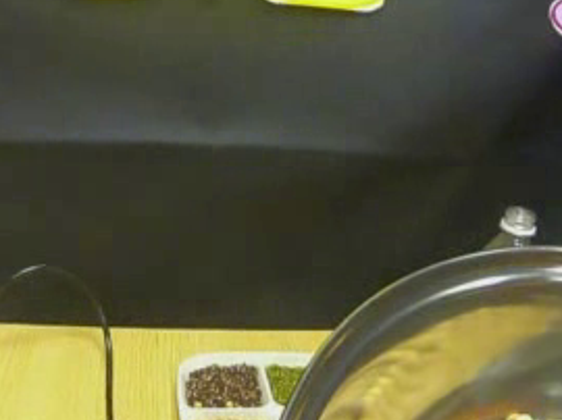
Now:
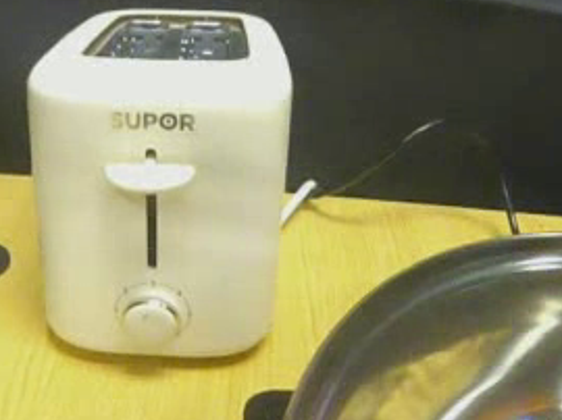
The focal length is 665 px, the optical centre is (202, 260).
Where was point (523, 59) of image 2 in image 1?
[160, 185]
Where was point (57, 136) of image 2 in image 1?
out of view
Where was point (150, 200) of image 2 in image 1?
out of view
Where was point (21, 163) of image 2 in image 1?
out of view
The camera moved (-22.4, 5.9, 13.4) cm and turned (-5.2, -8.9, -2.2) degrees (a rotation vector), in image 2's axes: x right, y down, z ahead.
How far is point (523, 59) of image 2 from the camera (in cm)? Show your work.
Same point in image 1: (160, 185)
Lens distortion: too large to triangulate
Depth by eye ≈ 52.4 cm
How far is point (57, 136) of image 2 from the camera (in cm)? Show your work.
Same point in image 1: out of view, so can't triangulate
Depth by eye ≈ 27.0 cm
